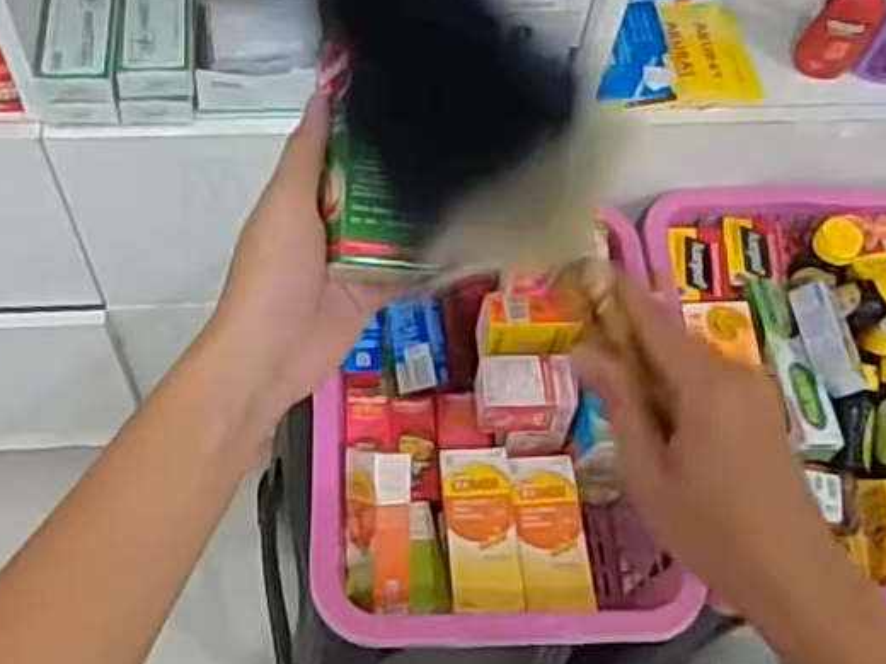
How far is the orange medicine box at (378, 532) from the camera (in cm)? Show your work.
Endpoints: (378, 451), (375, 613)
Actual size ≈ 13.9 cm
Apparent size = √((378 - 375)² + (613 - 451)²) = 162 px
Focal length ≈ 990 px
Distance from the camera = focal length · actual size / apparent size = 990 · 13.9 / 162 = 84.9 cm
